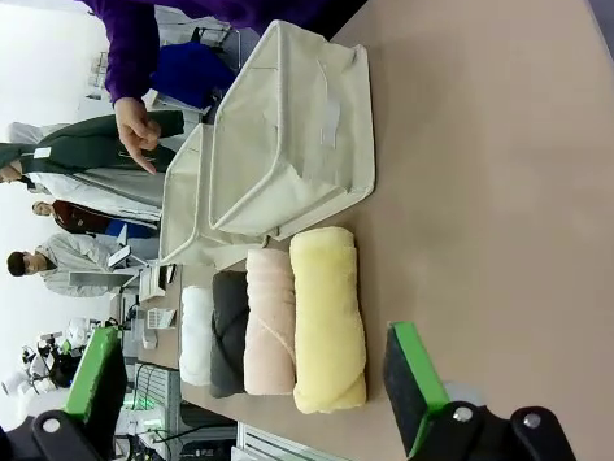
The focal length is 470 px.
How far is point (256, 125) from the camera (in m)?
0.794
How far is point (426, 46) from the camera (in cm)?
48.5
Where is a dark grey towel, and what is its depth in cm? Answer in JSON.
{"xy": [230, 316], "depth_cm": 77.1}
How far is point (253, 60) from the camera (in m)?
0.655
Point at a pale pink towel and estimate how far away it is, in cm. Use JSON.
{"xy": [270, 287], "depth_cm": 66.6}
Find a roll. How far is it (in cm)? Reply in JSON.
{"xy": [199, 304], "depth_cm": 95.1}
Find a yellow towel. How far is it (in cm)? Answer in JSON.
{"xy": [331, 352], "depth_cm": 49.1}
